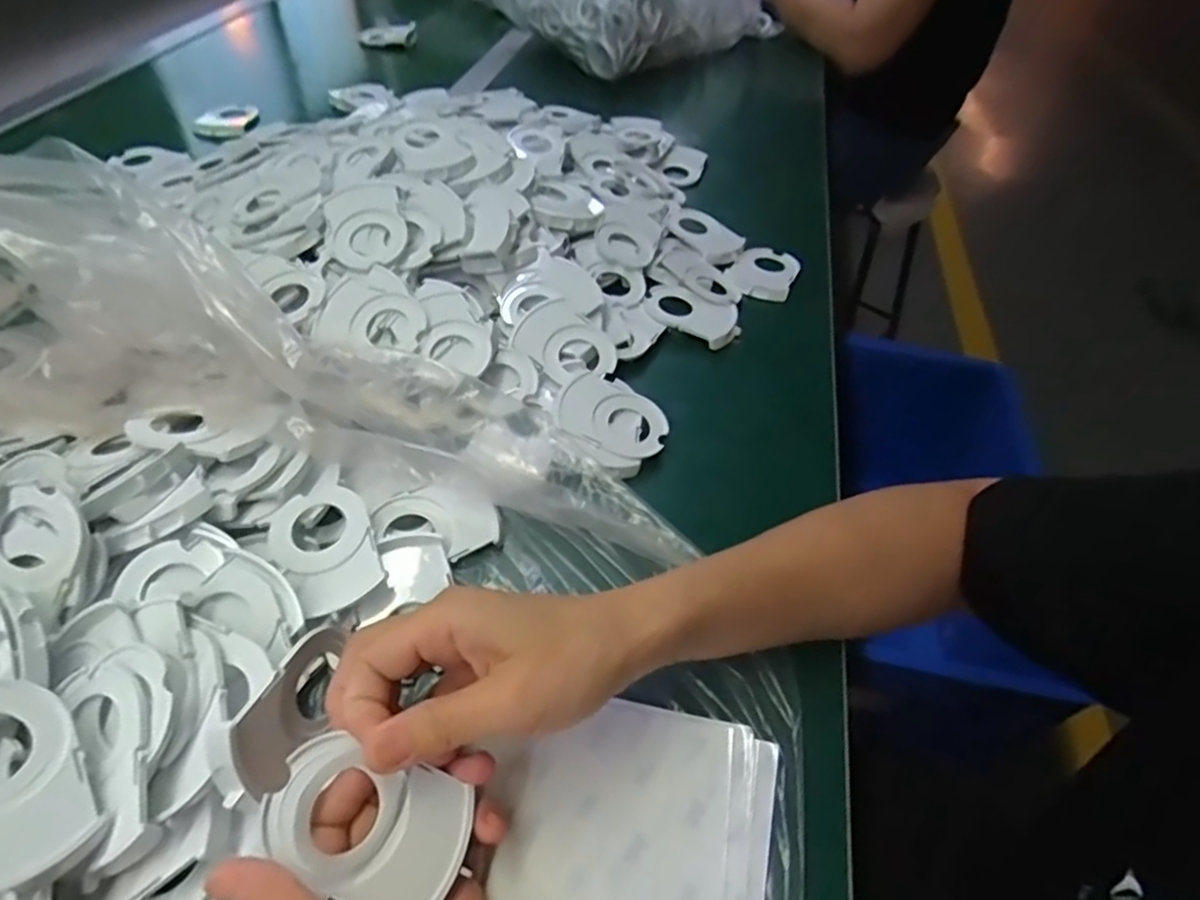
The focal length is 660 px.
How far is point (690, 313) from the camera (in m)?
0.54
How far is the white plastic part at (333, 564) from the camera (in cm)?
36.0
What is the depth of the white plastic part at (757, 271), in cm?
59.7
